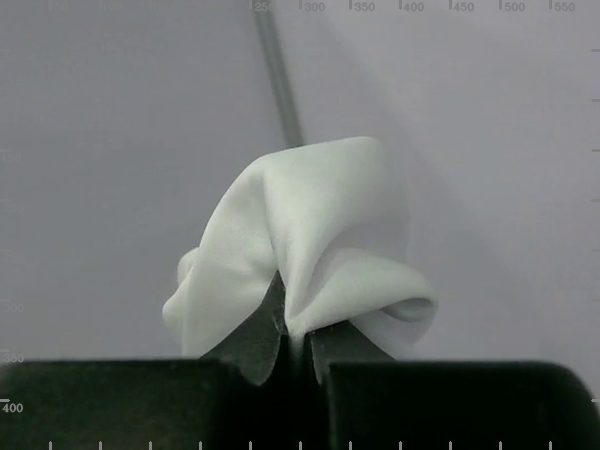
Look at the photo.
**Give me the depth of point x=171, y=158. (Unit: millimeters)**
802 mm.

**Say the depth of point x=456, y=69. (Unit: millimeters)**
549 mm.

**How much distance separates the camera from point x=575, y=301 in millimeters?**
538 mm.

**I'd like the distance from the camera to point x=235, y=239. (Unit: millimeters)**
133 mm.

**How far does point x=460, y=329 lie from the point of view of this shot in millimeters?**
749 mm.

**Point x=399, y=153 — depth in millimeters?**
704 mm.

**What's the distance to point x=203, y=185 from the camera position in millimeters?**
843 mm.

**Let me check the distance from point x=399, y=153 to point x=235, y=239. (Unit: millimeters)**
611 mm.

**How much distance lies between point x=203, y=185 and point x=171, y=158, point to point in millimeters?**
80 mm.

